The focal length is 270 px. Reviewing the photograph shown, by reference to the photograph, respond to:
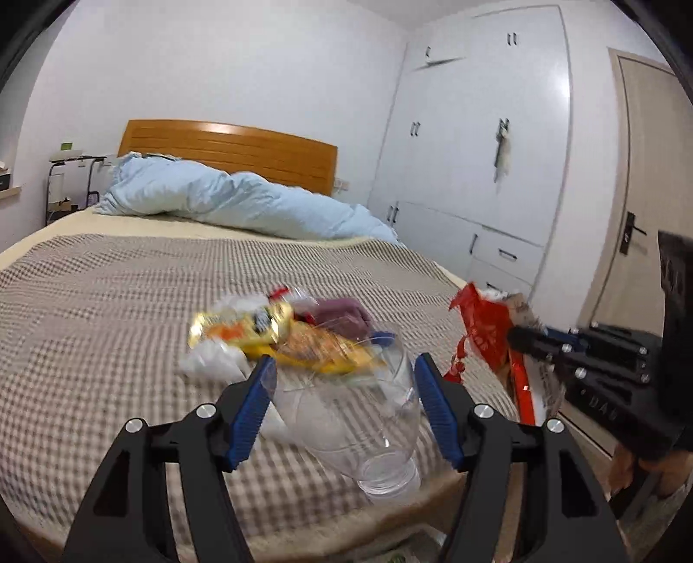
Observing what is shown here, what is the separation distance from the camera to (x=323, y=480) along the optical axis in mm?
178

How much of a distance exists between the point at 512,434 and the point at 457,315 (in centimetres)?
62.4

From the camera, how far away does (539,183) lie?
1.020 metres

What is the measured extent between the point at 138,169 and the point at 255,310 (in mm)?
1229

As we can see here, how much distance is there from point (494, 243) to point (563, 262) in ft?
1.441

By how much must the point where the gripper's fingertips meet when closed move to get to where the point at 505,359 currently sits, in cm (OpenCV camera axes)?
(12.5, 1.7, 4.3)

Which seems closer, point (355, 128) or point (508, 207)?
point (508, 207)

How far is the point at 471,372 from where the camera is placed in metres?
0.393

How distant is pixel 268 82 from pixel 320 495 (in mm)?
2405

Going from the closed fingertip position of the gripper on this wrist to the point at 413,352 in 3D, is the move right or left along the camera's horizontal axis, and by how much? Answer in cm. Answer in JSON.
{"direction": "right", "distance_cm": 11.9}

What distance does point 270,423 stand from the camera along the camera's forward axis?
207 millimetres

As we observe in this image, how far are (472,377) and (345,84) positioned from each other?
8.126 ft

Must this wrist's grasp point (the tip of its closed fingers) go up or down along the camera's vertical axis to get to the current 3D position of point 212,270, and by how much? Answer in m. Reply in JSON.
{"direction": "up", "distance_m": 0.082}

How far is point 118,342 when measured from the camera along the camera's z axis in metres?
0.235

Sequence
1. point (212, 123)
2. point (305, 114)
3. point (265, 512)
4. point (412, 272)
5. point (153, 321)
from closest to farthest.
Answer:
point (265, 512), point (153, 321), point (412, 272), point (212, 123), point (305, 114)

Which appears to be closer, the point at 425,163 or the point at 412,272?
the point at 412,272

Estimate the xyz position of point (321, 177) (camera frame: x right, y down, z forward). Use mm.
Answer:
(-185, -953, 2064)

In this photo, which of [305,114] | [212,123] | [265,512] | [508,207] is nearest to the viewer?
[265,512]

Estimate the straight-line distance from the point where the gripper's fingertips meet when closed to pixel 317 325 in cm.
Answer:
25.7

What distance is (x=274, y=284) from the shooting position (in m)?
0.560

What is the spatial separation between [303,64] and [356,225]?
177.2 centimetres

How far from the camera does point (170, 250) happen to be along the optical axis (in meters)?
0.600

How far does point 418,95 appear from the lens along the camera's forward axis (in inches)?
69.51

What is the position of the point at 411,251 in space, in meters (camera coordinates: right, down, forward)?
(0.269, -0.159, 1.020)

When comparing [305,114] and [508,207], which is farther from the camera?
[305,114]

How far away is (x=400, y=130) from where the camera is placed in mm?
2007

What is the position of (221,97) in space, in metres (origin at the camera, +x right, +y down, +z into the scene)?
(-0.936, -1.499, 1.486)
